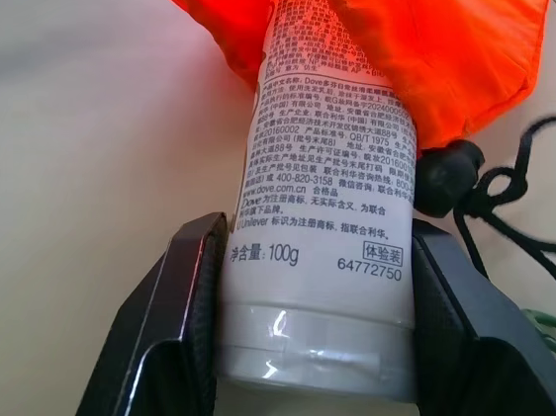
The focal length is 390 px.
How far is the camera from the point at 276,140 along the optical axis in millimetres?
83

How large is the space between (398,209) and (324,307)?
0.026 metres

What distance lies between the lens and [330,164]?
0.078 metres

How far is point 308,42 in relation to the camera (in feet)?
0.299

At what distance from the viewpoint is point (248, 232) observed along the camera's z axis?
76 mm

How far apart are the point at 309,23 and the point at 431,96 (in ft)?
0.110

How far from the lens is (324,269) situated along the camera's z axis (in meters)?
0.069

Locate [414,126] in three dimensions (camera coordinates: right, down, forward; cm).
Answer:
(3.2, -1.9, 9.2)

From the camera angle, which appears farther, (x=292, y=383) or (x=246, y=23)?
(x=246, y=23)

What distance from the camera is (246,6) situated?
0.106 m

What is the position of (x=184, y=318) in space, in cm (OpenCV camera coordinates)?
(-1.5, 1.7, 6.1)

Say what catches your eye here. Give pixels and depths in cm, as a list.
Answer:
- white tube (321, 230): 7.2 cm

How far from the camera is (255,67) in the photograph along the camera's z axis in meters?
0.119

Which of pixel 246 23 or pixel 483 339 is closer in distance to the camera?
pixel 483 339

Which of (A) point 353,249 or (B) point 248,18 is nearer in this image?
(A) point 353,249

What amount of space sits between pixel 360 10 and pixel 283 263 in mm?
58

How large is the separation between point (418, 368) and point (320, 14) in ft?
0.262

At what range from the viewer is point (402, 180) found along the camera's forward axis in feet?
0.272
